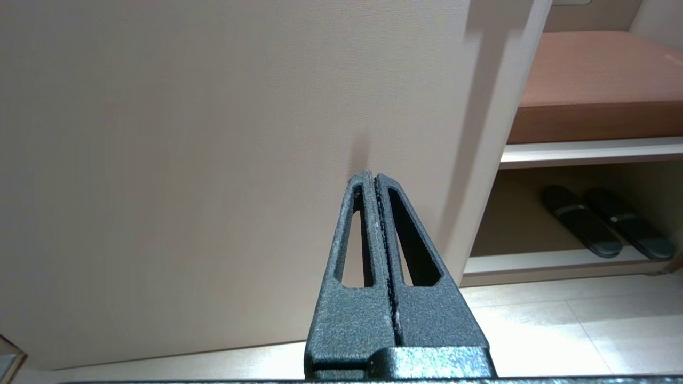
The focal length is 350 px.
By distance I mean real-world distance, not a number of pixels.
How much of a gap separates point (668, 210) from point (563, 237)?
261mm

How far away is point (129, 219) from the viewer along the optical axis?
527 millimetres

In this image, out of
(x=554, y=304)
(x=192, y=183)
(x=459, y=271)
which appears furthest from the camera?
(x=554, y=304)

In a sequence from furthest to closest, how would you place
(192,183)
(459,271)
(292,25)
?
1. (459,271)
2. (192,183)
3. (292,25)

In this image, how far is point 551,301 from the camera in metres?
0.881

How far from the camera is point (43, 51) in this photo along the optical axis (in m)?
0.371

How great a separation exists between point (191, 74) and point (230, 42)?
0.199 feet

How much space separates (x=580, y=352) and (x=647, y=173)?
1.800ft

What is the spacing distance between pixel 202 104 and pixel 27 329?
0.618 metres

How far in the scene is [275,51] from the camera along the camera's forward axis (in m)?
0.399

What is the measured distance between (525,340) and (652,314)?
35.6 cm

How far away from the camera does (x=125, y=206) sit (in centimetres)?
51.2

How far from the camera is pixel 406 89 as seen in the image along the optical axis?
44.7 centimetres

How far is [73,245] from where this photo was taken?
0.546 m

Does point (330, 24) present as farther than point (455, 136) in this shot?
No

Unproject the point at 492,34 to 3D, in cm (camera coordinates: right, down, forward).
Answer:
(18.3, -19.5, 41.5)

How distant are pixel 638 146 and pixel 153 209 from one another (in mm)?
884

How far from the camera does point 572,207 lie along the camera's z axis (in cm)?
100.0

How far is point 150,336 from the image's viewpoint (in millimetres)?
731

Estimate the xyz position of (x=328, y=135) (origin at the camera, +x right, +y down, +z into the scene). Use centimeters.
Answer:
(-1.6, -8.4, 47.7)

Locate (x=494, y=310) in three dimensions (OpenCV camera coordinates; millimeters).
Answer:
(383, 284, 861)

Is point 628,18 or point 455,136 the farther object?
point 628,18

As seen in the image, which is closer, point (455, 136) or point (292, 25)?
point (292, 25)
